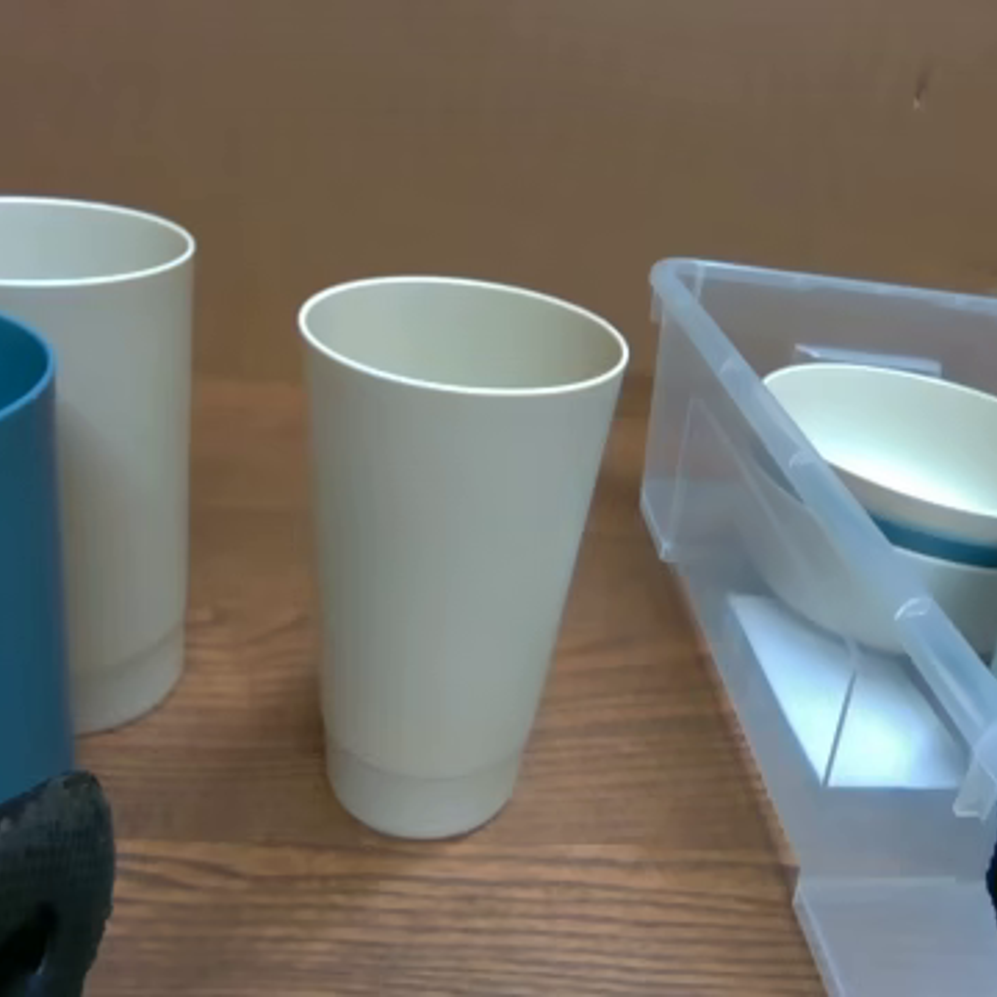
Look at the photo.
What advance is still needed to bring the fingertips level with the container located at (893, 738)?
1) 120 mm 2) 73 mm
Answer: 1
Lateral offset, tool tip to the bowl located at (959, 469)?
1) right: 215 mm 2) left: 215 mm
Answer: 1
Measured only along the gripper's pointing direction, how far away from the fingertips is the bowl located at (959, 469)?
1) 372 mm 2) 666 mm 3) 1195 mm 4) 207 mm
Answer: 1
I'm aiming for the container located at (893, 738): left or right from here?
1) right 2) left
Answer: 1
